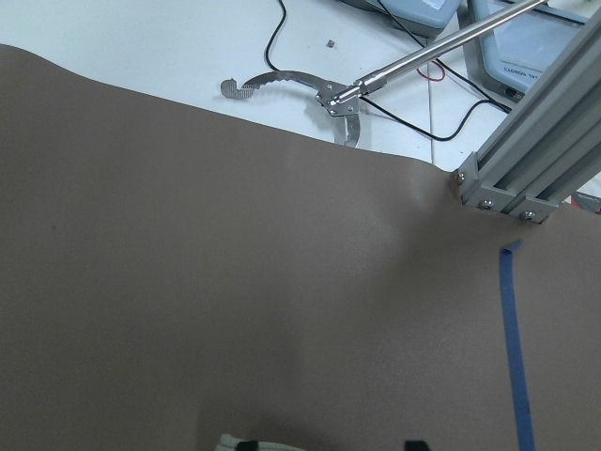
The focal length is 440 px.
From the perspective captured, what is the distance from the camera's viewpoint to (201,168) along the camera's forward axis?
281 mm

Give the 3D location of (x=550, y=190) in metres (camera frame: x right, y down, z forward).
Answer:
(0.170, -0.026, 0.298)

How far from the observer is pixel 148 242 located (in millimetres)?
246

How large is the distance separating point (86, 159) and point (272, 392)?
0.576 ft

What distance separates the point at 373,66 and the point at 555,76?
1.135 ft

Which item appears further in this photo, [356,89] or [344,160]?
[356,89]

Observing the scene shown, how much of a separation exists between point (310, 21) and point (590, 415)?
20.85 inches

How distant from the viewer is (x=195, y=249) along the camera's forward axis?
250mm

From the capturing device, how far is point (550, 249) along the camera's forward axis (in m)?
0.31

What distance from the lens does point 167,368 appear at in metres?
0.21

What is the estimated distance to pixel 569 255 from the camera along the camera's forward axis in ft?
1.03

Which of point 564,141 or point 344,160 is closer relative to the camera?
point 564,141

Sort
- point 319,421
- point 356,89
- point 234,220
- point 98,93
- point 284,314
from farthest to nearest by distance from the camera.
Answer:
1. point 356,89
2. point 98,93
3. point 234,220
4. point 284,314
5. point 319,421

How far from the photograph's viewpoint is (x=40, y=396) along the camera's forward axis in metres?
0.20

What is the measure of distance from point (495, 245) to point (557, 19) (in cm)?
56.5

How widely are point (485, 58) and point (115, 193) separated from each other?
0.52 metres

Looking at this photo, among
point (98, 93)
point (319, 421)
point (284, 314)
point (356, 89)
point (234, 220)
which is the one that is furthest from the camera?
point (356, 89)

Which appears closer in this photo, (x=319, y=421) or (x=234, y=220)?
(x=319, y=421)

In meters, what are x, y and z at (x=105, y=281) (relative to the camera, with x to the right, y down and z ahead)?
(-0.102, 0.028, 0.229)

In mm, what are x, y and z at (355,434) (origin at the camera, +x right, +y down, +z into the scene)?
(27, 103, 218)

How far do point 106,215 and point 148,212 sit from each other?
2.3cm

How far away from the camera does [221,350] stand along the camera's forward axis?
22.4 centimetres

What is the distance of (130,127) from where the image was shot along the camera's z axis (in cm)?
28.5
